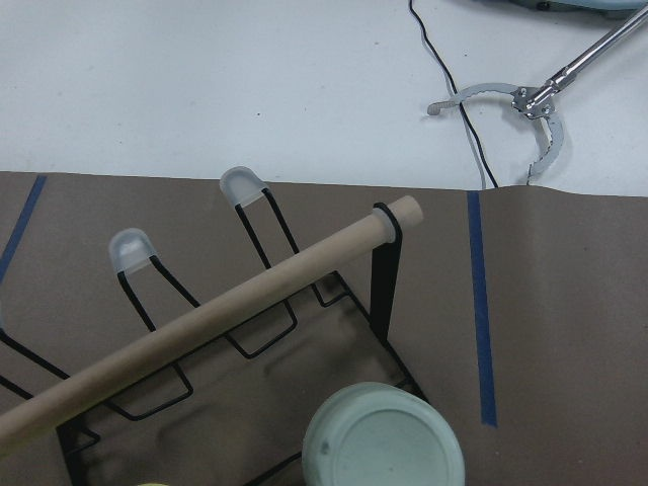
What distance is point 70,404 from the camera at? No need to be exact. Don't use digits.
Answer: Eighteen centimetres
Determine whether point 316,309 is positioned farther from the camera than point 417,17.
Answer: No
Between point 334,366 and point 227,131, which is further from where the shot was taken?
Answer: Point 227,131
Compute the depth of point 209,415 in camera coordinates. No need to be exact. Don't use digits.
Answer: Thirty-four centimetres
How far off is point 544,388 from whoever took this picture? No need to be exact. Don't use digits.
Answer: Thirty-four centimetres
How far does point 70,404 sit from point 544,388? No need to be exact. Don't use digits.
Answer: Thirty centimetres
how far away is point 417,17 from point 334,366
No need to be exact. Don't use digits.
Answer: Fifty-five centimetres
